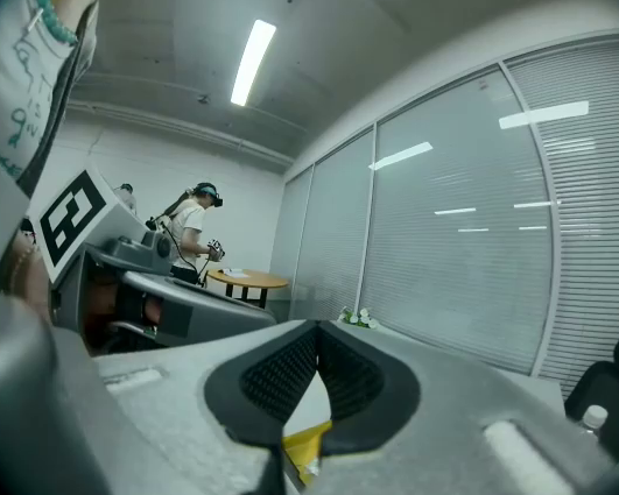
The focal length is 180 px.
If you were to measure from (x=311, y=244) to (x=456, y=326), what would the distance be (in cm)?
160.9

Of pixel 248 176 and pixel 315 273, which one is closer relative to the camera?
pixel 315 273

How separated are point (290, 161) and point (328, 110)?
116.5cm

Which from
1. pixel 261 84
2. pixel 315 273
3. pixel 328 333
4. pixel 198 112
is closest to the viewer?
pixel 328 333

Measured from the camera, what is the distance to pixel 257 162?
10.816ft

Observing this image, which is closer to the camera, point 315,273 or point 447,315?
point 447,315

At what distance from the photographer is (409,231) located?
3.310ft

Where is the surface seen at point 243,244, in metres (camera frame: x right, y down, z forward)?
(-1.214, -0.054, 3.127)

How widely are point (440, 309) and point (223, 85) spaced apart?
4118mm

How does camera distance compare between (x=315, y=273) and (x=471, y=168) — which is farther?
(x=315, y=273)

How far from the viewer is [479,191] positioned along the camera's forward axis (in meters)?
0.64

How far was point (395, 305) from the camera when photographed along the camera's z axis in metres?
1.02

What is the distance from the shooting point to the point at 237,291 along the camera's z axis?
3.13 m

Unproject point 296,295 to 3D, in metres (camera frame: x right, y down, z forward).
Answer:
(-0.162, 0.598, 2.174)

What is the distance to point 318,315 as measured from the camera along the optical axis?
1.71 meters

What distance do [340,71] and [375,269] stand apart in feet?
9.03

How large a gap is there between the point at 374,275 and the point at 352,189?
2.719 feet

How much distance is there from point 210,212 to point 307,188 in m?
1.85

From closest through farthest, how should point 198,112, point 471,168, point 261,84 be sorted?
point 471,168 → point 261,84 → point 198,112

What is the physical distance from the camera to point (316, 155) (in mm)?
2338

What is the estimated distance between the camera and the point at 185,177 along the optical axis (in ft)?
9.03

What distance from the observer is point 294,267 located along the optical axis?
2369 mm

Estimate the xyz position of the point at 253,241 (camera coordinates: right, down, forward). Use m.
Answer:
(-1.039, -0.100, 3.203)
